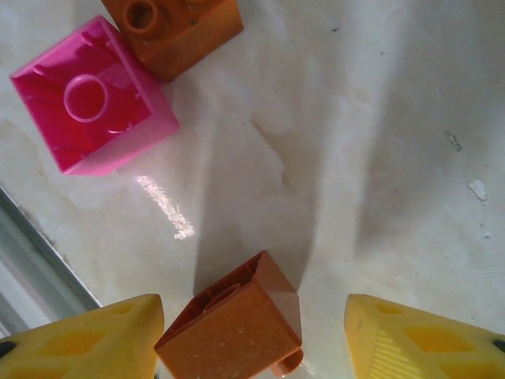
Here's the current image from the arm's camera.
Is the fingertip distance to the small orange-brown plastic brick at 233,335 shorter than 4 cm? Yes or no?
yes

